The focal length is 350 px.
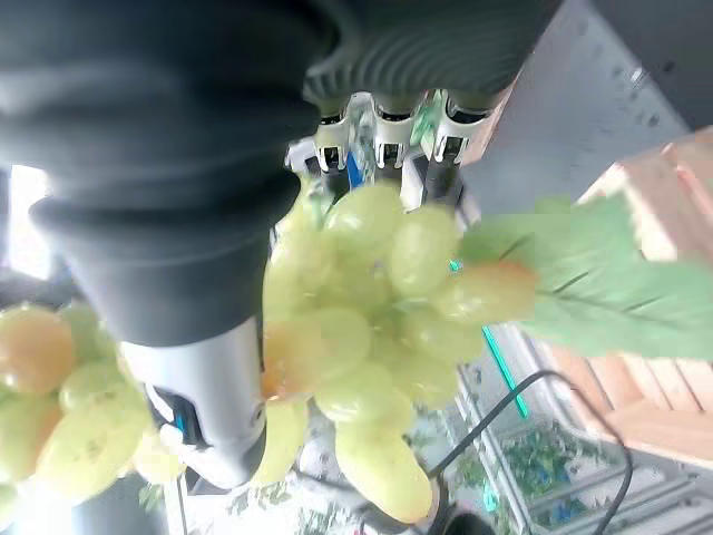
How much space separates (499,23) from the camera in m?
0.081

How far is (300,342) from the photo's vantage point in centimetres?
11.4

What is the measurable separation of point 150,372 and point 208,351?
0.015m

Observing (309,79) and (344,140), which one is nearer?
(309,79)

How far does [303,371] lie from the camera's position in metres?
0.111

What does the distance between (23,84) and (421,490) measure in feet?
0.459

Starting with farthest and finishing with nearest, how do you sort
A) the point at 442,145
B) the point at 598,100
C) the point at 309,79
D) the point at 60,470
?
the point at 598,100 > the point at 442,145 > the point at 60,470 > the point at 309,79

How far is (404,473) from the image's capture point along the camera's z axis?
11.7cm

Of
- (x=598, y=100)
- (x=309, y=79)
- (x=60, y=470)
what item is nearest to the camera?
(x=309, y=79)

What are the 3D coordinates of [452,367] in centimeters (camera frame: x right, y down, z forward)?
(3.8, 2.7, 12.0)

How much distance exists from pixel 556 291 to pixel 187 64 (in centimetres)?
12.5

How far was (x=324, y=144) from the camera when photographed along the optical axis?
158mm

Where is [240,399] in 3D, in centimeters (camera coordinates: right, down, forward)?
(-2.4, 2.7, 8.5)

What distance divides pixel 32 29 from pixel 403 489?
0.135 meters

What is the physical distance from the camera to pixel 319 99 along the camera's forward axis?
10.1 cm

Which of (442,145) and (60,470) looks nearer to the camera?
(60,470)

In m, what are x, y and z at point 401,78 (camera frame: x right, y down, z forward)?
(0.016, -0.054, 0.092)

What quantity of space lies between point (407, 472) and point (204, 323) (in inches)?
3.46

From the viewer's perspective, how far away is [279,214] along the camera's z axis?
0.069 metres

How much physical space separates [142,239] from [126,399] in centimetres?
8.4

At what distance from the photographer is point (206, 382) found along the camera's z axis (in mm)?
77

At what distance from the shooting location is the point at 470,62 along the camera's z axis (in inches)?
3.57

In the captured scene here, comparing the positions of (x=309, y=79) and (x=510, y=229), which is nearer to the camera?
(x=309, y=79)
